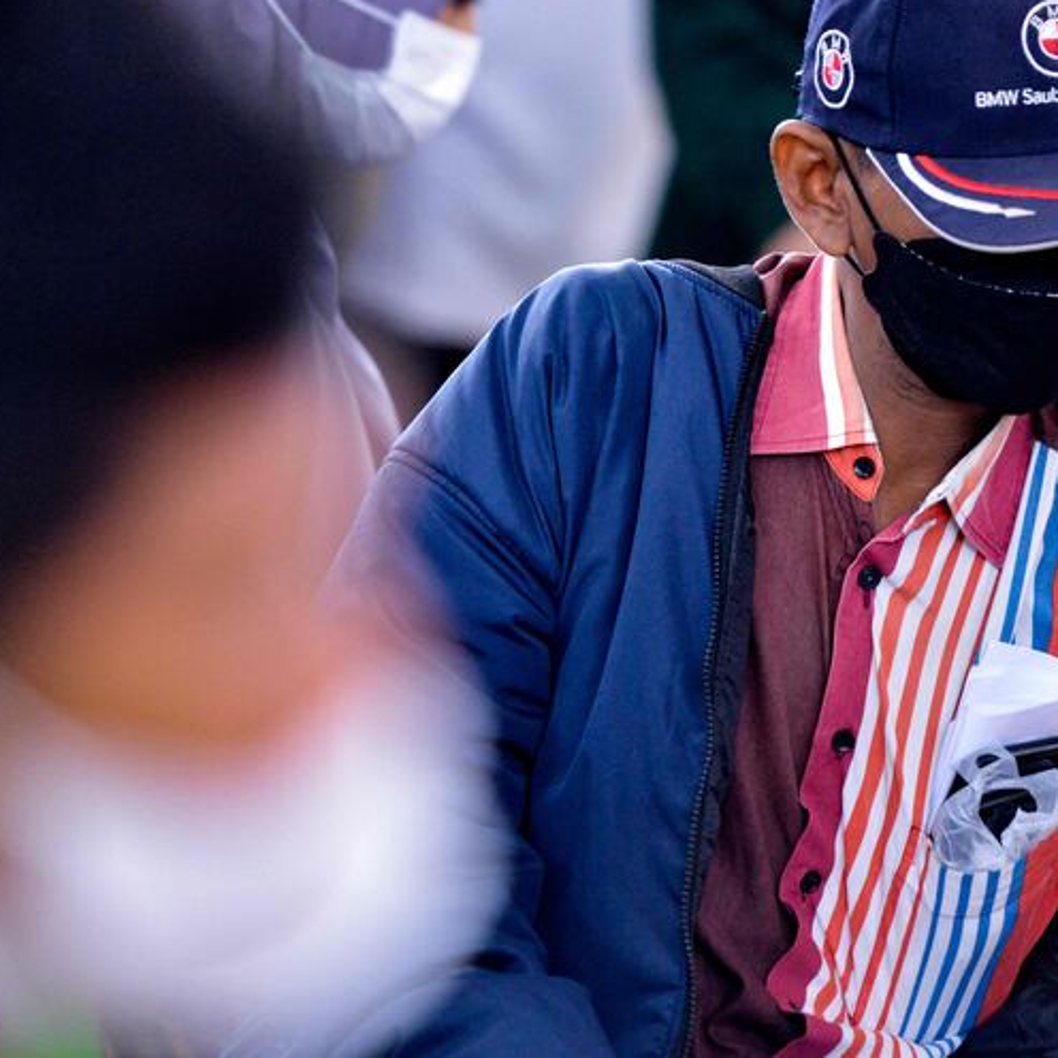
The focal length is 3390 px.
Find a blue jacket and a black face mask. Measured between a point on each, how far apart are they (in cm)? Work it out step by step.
Blue jacket: pixel (621, 653), depth: about 186.7 cm
Black face mask: pixel (986, 314), depth: about 190.6 cm
Gap in the image plane: about 27.8 cm
Depth gap = 190.6 - 186.7 = 3.9 cm
Straight-line distance = sqrt(gap in the image plane^2 + depth gap^2) = sqrt(27.8^2 + 3.9^2) = 28.1 cm
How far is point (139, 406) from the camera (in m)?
1.27
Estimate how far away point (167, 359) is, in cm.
127.4
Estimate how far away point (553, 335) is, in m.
1.92
